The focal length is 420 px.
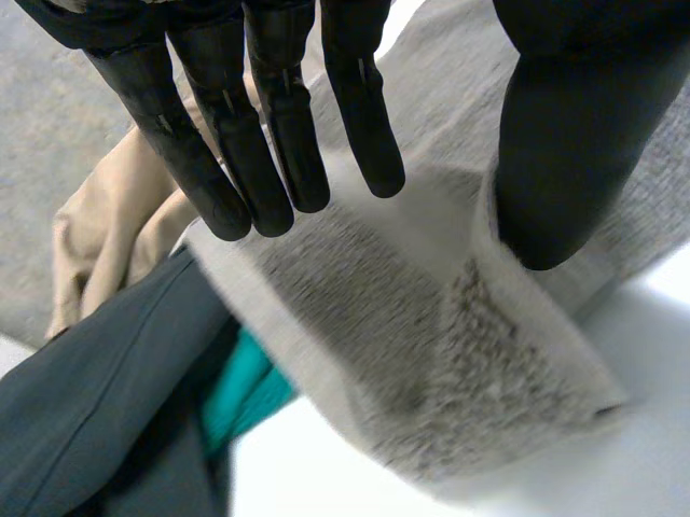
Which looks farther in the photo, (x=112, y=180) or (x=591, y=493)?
(x=112, y=180)

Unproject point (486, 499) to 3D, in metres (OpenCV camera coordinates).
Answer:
(0.041, 0.069, 0.122)

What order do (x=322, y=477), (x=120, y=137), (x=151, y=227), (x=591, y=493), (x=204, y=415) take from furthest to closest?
(x=120, y=137) > (x=151, y=227) > (x=204, y=415) > (x=322, y=477) > (x=591, y=493)

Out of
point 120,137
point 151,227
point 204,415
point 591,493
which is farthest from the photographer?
point 120,137

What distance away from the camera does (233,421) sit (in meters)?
0.201

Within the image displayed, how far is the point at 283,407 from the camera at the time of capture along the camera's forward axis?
7.87 inches

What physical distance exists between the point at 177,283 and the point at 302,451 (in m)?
0.102

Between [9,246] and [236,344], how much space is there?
500 millimetres

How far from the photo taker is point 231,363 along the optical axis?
200mm

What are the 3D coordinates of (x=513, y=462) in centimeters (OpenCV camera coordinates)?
(4.9, 5.9, 12.3)

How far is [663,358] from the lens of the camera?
0.115 metres

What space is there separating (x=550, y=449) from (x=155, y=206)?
1.448ft

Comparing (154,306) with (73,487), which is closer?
(73,487)

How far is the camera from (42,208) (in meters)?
0.527

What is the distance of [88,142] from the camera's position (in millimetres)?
523

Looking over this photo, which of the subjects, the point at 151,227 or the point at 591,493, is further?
the point at 151,227

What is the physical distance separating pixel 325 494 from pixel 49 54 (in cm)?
56.5

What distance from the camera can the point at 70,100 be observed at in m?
0.501

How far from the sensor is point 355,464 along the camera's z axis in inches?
6.26

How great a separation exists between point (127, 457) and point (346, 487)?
0.101 meters

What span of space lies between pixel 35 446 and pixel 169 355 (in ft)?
0.217

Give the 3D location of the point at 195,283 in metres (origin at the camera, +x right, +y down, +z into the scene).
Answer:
(-0.074, 0.011, 0.207)

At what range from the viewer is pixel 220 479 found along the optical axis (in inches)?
7.80
